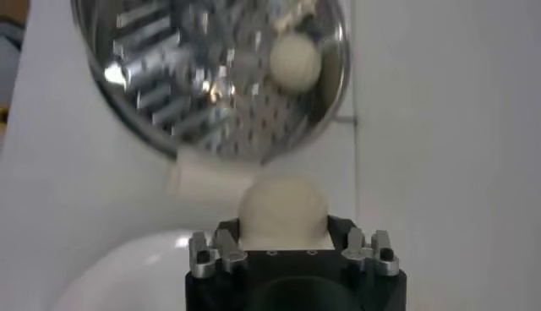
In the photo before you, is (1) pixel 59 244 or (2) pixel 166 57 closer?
(2) pixel 166 57

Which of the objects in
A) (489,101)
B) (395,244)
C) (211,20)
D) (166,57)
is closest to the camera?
(166,57)

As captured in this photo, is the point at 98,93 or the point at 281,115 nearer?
the point at 281,115

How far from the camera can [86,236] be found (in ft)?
1.293

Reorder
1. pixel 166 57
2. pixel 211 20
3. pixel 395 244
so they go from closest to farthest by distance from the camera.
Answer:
pixel 166 57 < pixel 211 20 < pixel 395 244

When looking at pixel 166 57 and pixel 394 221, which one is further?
pixel 394 221

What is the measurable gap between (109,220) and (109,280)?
0.084 m

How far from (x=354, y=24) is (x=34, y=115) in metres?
0.654

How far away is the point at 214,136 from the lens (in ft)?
1.111

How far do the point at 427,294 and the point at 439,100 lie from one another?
315mm

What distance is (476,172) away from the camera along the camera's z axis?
1.302 ft

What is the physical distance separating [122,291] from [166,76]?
30.6 centimetres

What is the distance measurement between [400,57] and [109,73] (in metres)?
0.504

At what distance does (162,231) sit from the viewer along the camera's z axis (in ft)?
1.418

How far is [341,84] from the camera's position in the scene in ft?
1.119

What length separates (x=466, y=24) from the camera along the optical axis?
1.432 feet

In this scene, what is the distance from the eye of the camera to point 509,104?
1.221ft

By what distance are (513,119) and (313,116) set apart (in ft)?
0.875

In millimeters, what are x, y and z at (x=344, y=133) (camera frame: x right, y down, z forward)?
(155, -57, 601)

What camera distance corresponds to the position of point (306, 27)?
39.4 centimetres

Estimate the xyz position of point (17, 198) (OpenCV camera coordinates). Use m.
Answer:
(-0.344, 0.050, 0.371)

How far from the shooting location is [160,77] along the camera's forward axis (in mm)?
321

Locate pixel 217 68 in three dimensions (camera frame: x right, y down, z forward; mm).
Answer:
(-70, -116, 352)
